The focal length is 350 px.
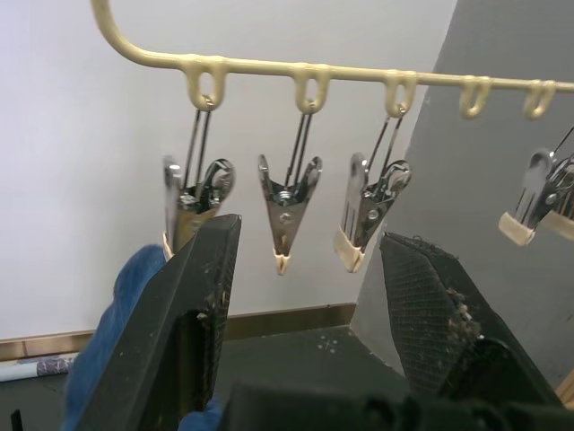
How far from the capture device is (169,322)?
0.061 meters

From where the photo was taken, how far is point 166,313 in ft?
0.204

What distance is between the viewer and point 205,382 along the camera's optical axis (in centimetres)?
7.0

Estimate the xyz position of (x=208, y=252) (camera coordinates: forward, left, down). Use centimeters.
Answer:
(7.6, 1.7, 0.8)

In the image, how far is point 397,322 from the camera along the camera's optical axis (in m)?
0.090

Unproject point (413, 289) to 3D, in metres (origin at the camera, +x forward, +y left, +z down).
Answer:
(0.084, -0.030, 0.018)

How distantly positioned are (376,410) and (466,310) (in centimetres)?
2.9

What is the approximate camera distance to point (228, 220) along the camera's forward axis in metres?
0.092

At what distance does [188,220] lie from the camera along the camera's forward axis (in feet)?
0.696

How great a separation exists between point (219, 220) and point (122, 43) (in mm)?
131

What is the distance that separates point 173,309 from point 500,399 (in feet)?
0.201

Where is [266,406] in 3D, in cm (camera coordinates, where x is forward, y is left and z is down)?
(5.1, 0.3, 2.8)

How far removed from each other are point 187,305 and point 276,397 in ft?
0.075

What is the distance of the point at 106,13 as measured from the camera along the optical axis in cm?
16.4

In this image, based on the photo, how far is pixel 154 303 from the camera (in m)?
0.065

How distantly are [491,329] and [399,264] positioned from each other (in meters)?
0.032

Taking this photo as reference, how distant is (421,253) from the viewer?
0.279 feet
